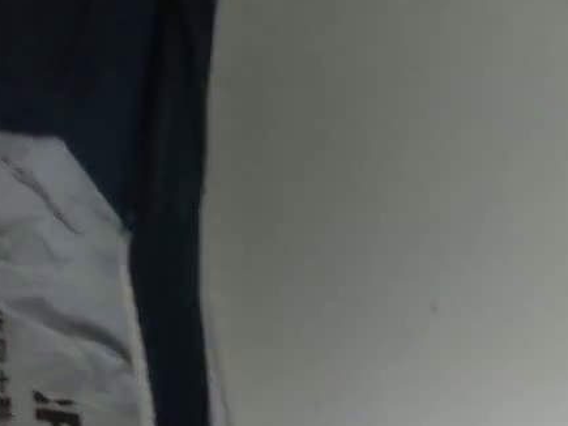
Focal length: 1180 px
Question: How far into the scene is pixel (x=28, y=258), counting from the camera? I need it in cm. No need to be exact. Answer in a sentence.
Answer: The z-distance from the camera to pixel (x=28, y=258) is 22cm.

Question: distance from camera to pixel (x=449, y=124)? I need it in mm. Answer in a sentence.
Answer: Seen from the camera, pixel (x=449, y=124) lies at a depth of 235mm.

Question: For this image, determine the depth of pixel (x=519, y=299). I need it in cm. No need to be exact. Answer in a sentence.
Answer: The camera is separated from pixel (x=519, y=299) by 23cm.

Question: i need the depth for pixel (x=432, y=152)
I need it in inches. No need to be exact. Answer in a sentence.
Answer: Pixel (x=432, y=152) lies at roughly 9in from the camera.

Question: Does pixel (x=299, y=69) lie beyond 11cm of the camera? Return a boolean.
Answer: True

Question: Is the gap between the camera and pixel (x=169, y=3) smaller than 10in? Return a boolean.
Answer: True

